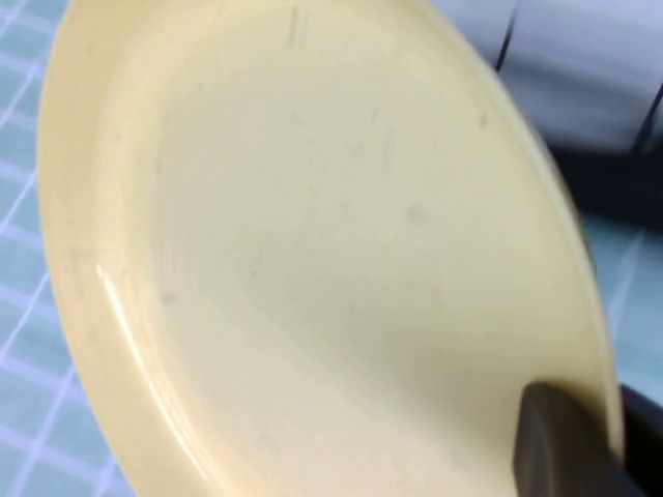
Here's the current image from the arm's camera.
**Question:** Where along the depth axis is the point at (598, 100), counting from the camera?
**Answer:** 38.1 centimetres

**Question:** depth of the point at (650, 146)
**Answer:** 37.6 centimetres

**Question:** how far away is the point at (637, 326) from the point at (517, 459)
**Answer:** 28.3 centimetres

**Question:** Would you say the point at (25, 475) or the point at (637, 326) is farther from the camera?
**Answer:** the point at (25, 475)

**Question:** what's the real distance the point at (598, 100) to the point at (25, 475)
**Answer:** 44.1 centimetres

**Question:** Tell me which of the point at (517, 459) and the point at (612, 220) sits nearer to the lens.
**Answer:** the point at (517, 459)

**Question:** Distance from camera to the point at (640, 305): does it exceed 20 centimetres? Return a boolean.
**Answer:** true

